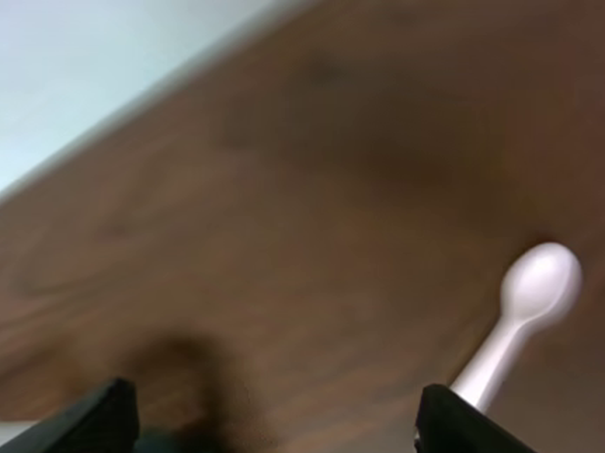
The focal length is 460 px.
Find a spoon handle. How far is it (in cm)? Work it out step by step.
Position in the image: (479, 380)
Edges: (477, 352), (507, 372)
Apparent size = sqrt((507 - 477)**2 + (372 - 352)**2) = 36 px
Real size ~ 2.2 cm
Distance from the camera = focal length * real size / apparent size = 460 * 2.2 / 36 = 28.1 cm
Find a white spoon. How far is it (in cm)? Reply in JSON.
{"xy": [541, 282], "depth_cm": 29.8}
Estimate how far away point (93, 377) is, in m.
0.39
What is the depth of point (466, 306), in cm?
31.2
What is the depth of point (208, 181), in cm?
40.0
